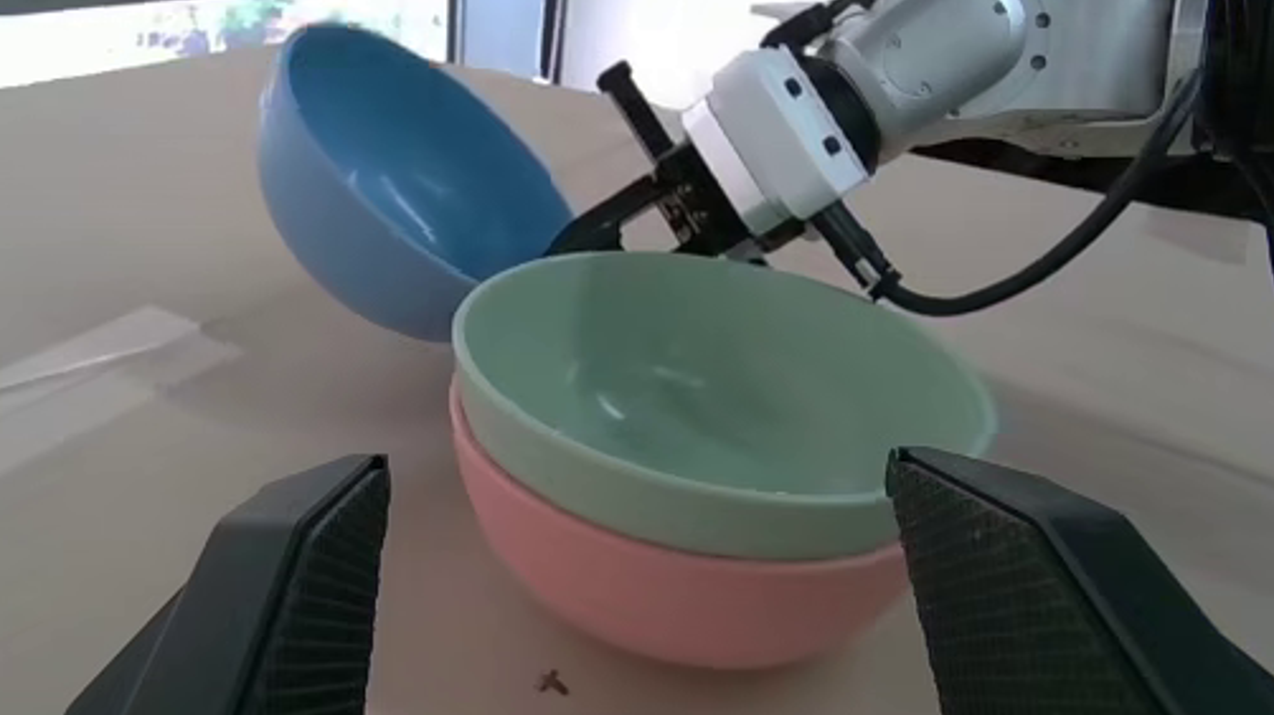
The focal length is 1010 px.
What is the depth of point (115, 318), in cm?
40.7
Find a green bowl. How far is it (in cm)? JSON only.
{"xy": [694, 404], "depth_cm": 32.4}
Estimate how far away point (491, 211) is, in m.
0.407
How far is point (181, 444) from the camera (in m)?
0.332
